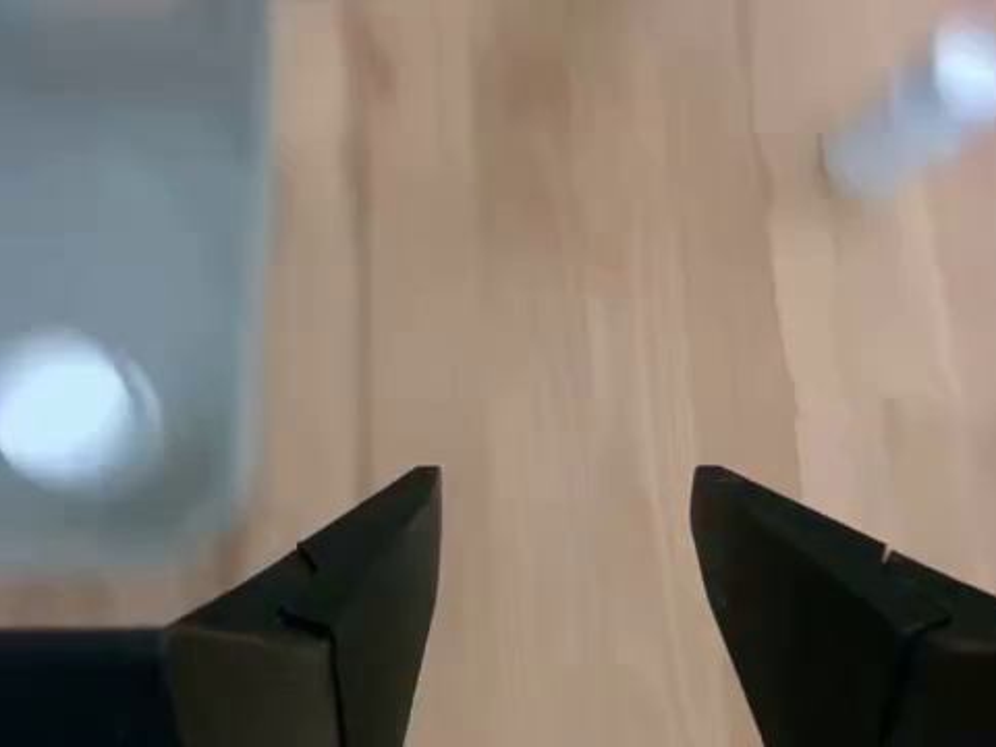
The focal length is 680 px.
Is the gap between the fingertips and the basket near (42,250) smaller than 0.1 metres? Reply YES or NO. NO.
